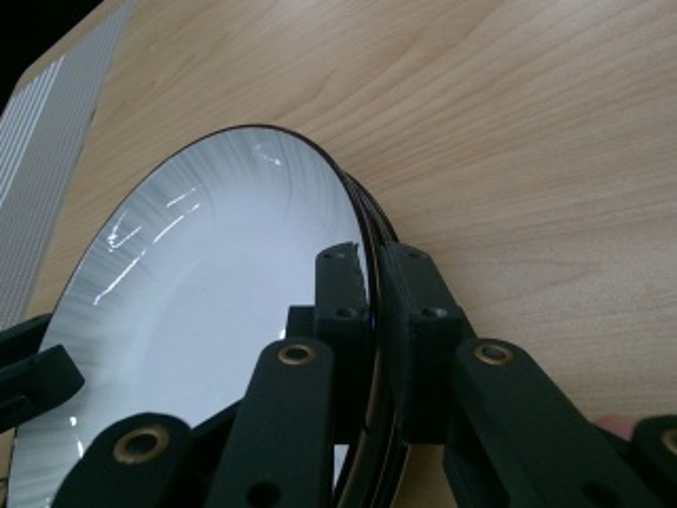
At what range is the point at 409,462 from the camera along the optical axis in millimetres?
134

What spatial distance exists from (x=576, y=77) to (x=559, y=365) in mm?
100

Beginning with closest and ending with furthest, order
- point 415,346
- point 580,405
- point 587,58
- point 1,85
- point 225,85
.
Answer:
point 415,346 → point 580,405 → point 587,58 → point 225,85 → point 1,85

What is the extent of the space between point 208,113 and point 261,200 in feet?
0.49

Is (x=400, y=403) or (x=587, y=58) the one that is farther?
(x=587, y=58)

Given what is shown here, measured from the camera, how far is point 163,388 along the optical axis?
0.638 feet

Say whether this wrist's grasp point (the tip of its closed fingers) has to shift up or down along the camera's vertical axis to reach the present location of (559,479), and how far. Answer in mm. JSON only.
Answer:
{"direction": "down", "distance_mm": 18}

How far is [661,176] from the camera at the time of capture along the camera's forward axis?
0.437ft

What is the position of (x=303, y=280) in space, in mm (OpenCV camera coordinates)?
(-13, 10, 167)

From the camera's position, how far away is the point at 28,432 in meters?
0.19

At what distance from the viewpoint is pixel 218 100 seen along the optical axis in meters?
0.30

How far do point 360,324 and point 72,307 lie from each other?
18.5cm

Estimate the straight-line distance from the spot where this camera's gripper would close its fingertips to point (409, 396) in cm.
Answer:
3.9

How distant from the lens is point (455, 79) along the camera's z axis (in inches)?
7.54

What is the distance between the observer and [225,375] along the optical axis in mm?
180

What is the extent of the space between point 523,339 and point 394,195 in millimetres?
76

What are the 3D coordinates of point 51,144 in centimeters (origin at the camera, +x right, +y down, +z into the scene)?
(-29.7, -11.3, 46.9)

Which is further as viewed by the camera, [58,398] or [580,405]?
[58,398]

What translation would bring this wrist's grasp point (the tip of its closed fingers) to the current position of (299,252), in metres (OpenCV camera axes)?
(-0.021, -0.007, 0.057)

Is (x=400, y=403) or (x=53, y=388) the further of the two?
(x=53, y=388)

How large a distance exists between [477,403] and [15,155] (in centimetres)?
63.5

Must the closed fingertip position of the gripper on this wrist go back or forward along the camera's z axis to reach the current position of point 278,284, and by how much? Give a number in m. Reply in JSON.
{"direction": "forward", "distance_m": 0.062}

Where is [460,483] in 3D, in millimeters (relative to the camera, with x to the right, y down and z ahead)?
(19, 36, 71)

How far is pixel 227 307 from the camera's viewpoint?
189 millimetres

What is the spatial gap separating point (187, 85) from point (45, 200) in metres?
0.19

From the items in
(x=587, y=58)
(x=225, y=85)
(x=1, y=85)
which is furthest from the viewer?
(x=1, y=85)

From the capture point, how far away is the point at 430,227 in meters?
0.17
